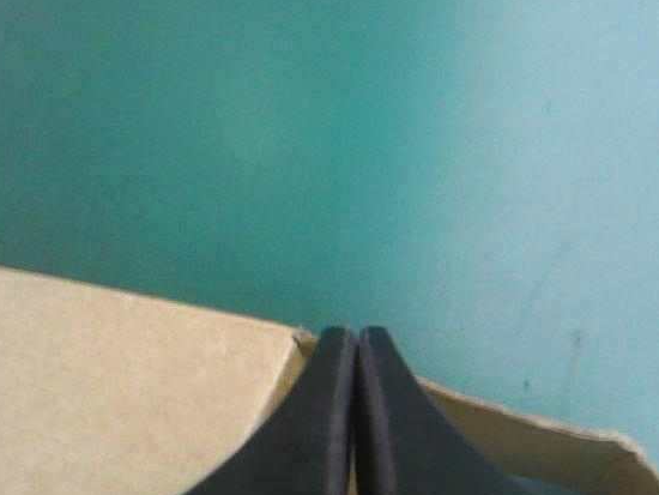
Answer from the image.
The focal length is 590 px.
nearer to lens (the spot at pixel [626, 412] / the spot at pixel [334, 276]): The spot at pixel [626, 412]
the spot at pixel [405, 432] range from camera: 8.2 centimeters
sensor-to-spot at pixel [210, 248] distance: 42.2 centimeters
